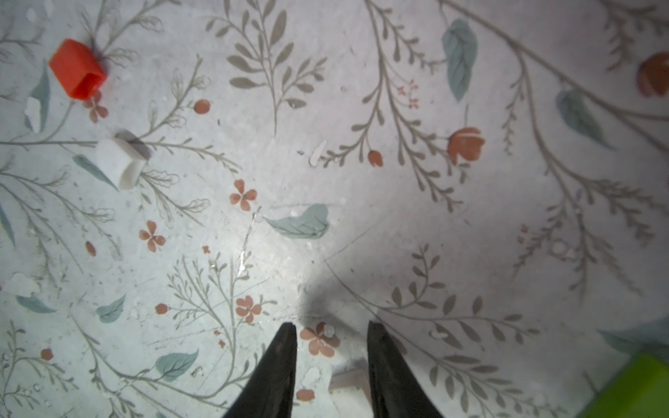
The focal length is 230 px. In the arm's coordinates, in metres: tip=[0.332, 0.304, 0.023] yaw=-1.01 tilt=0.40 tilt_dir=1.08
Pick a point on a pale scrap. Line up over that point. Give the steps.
Pale scrap: pixel (347, 382)
Going straight down, the gripper lands at: (336, 328)
Error right in the image ≈ 0.005 m
Error up in the image ≈ -0.024 m
Image right, in the arm's axes = (cos(yaw), sin(yaw)) = (cos(-1.01), sin(-1.01)) = (0.532, -0.847)
Image up, in the arm's axes = (-sin(yaw), cos(yaw)) = (0.847, 0.532)
Move = error right * image right + error up * image up = 0.005 * (0.532, -0.847) + (-0.024) * (0.847, 0.532) = (-0.018, -0.017) m
Goal = tip + move = (0.332, 0.304) + (-0.018, -0.017) = (0.314, 0.287) m
Distance to move = sqrt((-0.018)^2 + (-0.017)^2) = 0.025 m
Lined up already (within 0.02 m)? 0.025 >= 0.02, so no
